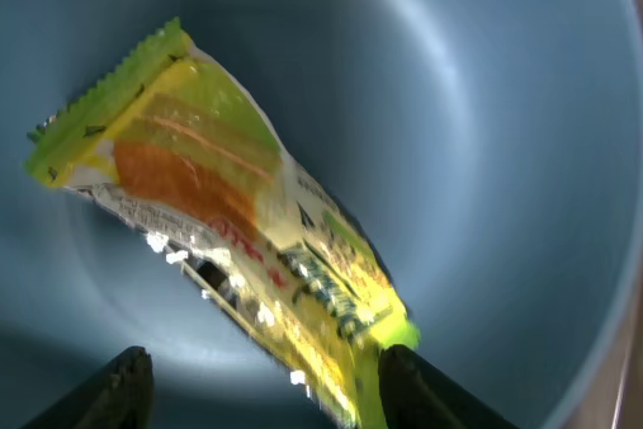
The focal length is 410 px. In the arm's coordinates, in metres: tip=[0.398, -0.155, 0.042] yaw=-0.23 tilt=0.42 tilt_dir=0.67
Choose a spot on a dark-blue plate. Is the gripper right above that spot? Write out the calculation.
Dark-blue plate: at (514, 144)
Spot straight below the gripper: (224, 303)
Error right in the image: about 0.089 m
Error up in the image: about 0.054 m
Image right, in the arm's axes = (cos(yaw), sin(yaw)) = (cos(-0.23), sin(-0.23)) = (0.974, -0.228)
Image up, in the arm's axes = (-sin(yaw), cos(yaw)) = (0.228, 0.974)
Move = error right * image right + error up * image up = 0.089 * (0.974, -0.228) + 0.054 * (0.228, 0.974) = (0.099, 0.032) m
Goal = tip + move = (0.398, -0.155) + (0.099, 0.032) = (0.497, -0.123) m
Length of the move = sqrt(0.099^2 + 0.032^2) = 0.104 m
Lined up (within 0.02 m)? 0.104 >= 0.02, so no
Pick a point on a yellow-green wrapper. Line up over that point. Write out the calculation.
Yellow-green wrapper: at (233, 234)
Spot straight below the gripper: (224, 303)
Error right in the image: about -0.002 m
Error up in the image: about 0.028 m
Image right, in the arm's axes = (cos(yaw), sin(yaw)) = (cos(-0.23), sin(-0.23)) = (0.974, -0.228)
Image up, in the arm's axes = (-sin(yaw), cos(yaw)) = (0.228, 0.974)
Move = error right * image right + error up * image up = -0.002 * (0.974, -0.228) + 0.028 * (0.228, 0.974) = (0.004, 0.028) m
Goal = tip + move = (0.398, -0.155) + (0.004, 0.028) = (0.402, -0.127) m
Length of the move = sqrt(0.004^2 + 0.028^2) = 0.028 m
Lined up before moving (within 0.02 m)? 0.028 >= 0.02, so no
